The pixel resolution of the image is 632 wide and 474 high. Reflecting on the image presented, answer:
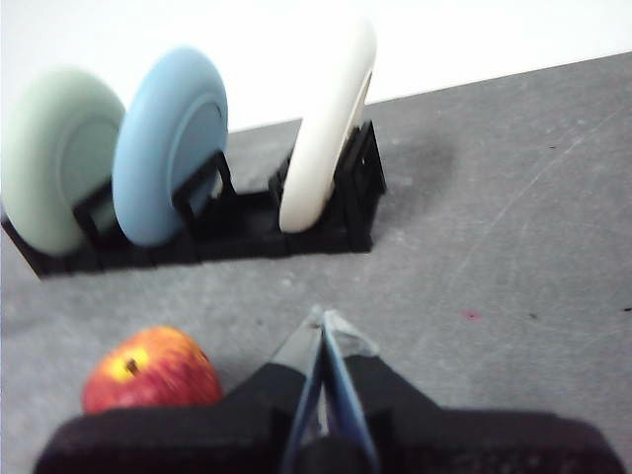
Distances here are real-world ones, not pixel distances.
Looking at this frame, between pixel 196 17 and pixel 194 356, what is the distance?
0.67m

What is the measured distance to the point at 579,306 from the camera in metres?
0.28

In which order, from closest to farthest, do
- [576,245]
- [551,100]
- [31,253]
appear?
1. [576,245]
2. [31,253]
3. [551,100]

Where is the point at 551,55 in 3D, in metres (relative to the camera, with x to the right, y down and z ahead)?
(0.340, -0.269, 0.669)

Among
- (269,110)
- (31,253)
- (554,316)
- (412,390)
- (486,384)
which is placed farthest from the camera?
(269,110)

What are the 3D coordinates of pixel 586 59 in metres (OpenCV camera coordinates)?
(0.389, -0.261, 0.662)

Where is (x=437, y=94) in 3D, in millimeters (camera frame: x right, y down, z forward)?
(180, -223, 705)

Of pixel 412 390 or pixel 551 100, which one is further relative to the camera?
pixel 551 100

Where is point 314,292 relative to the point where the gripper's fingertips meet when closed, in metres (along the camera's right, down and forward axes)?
(-0.008, 0.021, 0.232)

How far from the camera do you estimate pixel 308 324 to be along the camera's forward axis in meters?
0.12

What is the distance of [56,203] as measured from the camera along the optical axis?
43.3 centimetres

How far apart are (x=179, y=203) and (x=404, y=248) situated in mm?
207

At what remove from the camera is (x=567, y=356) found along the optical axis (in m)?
0.25

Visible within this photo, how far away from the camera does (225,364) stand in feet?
1.06

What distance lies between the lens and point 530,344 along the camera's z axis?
0.879ft

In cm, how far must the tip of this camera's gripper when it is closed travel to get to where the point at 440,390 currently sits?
15.4

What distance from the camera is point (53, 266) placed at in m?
0.51

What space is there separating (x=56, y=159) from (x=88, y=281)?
13.8cm

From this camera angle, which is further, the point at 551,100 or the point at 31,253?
the point at 551,100

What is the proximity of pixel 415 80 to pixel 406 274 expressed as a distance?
47.8 centimetres

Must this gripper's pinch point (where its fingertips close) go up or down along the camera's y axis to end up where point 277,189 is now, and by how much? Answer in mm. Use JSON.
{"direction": "up", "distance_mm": 67}

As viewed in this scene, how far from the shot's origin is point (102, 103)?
18.10 inches

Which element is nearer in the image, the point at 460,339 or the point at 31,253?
the point at 460,339

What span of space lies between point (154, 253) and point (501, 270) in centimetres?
33.2

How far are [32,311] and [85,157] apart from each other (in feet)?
0.56

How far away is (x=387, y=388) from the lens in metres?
0.09

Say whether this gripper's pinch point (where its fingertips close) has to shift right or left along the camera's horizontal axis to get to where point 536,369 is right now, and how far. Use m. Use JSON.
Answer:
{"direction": "right", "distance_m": 0.120}
